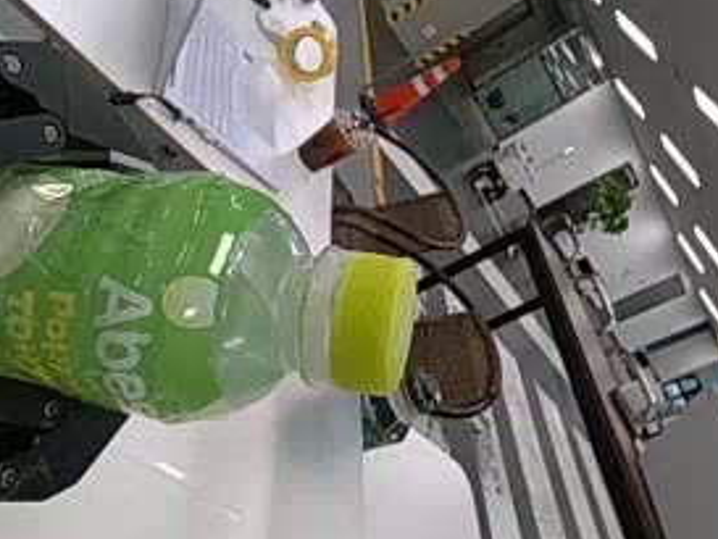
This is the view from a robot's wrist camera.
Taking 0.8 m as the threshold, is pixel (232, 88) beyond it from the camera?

yes

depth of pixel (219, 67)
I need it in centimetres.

96.5 cm

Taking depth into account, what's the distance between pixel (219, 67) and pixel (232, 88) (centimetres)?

4.2 cm

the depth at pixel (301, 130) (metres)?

1.153 m

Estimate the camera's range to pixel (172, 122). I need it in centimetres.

78.2 cm

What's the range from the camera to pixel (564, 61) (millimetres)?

8286 mm

